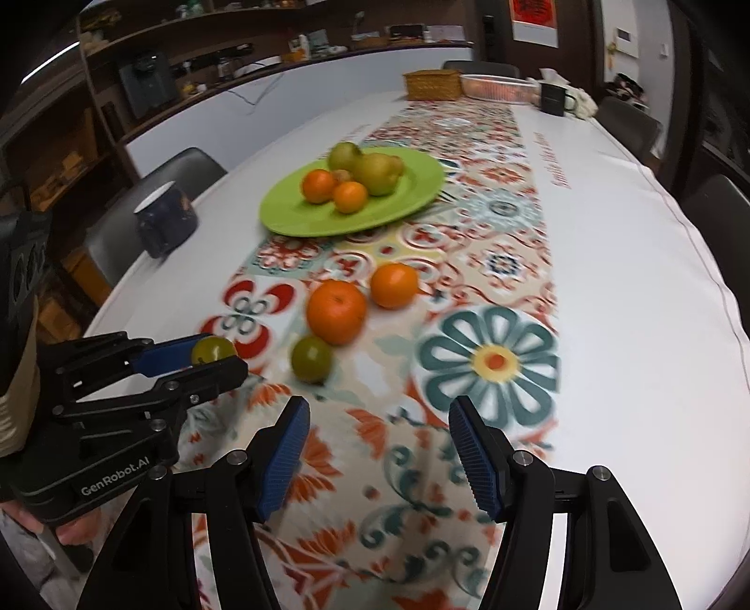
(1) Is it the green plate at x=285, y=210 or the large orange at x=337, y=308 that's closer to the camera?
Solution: the large orange
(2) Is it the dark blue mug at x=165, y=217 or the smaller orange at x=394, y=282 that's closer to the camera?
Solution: the smaller orange
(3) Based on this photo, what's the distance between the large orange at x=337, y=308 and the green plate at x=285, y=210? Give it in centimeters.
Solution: 19.7 centimeters
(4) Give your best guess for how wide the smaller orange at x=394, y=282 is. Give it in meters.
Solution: 0.032 meters
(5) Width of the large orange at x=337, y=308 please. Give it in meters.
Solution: 0.037 meters
